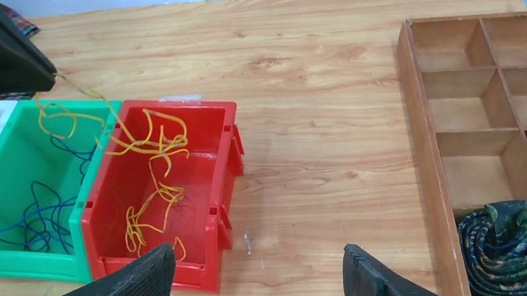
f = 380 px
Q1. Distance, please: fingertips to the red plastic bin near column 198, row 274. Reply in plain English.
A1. The fingertips are 8.0in from the red plastic bin near column 198, row 274.

